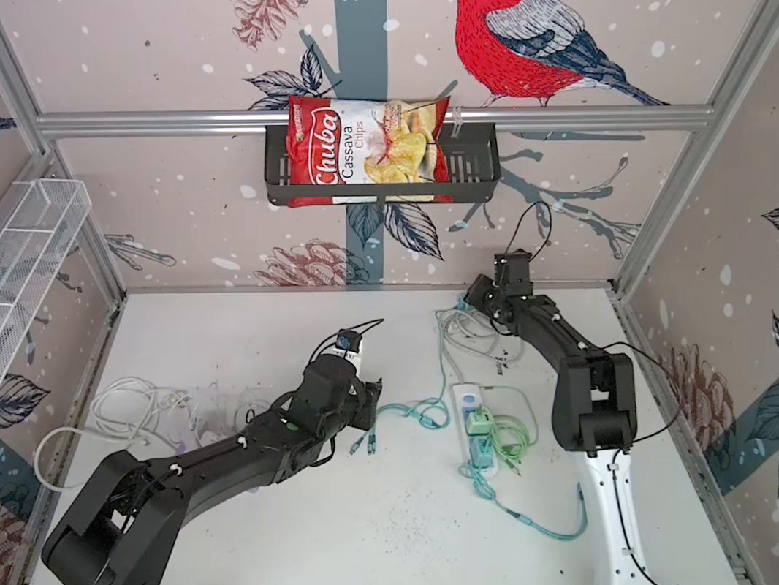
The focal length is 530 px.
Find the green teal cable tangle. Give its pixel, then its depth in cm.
(435, 406), 103.6 cm
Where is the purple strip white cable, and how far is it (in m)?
(151, 415), 1.018 m
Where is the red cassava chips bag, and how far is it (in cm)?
(330, 140), 90.5 cm
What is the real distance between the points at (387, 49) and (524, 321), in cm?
51.7
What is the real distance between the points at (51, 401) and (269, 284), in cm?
53.0
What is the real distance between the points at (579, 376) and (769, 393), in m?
0.393
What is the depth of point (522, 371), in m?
1.094
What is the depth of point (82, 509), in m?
0.472
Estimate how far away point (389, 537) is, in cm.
87.0
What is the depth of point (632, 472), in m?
0.698
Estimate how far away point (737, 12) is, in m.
0.859
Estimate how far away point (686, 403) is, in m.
1.065
